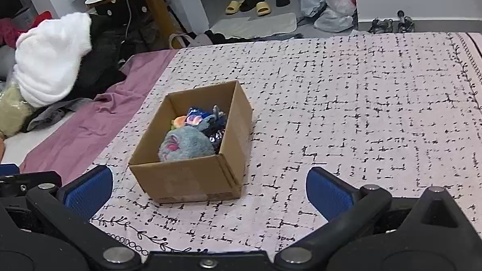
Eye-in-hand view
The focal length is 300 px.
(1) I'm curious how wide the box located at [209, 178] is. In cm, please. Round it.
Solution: 19 centimeters.
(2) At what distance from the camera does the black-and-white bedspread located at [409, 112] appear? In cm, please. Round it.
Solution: 46 centimeters.
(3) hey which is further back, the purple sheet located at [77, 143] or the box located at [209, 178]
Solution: The purple sheet.
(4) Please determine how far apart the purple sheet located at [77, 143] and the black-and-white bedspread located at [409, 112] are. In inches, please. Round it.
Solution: 31 inches.
